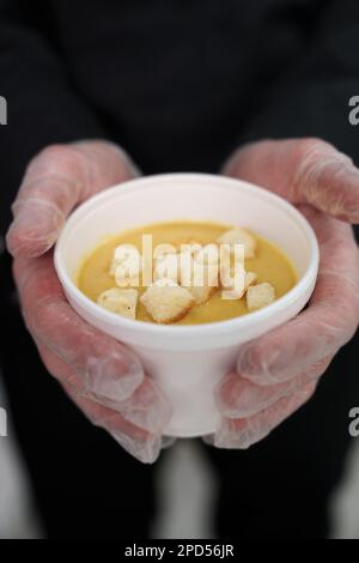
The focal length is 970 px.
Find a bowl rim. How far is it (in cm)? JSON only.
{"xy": [205, 326], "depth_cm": 37.8}
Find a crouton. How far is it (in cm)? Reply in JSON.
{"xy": [166, 302], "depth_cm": 40.3}
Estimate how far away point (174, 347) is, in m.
0.382
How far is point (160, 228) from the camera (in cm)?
48.0
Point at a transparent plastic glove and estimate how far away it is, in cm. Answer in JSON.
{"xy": [53, 314], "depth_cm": 41.4}
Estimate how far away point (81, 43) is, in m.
0.527
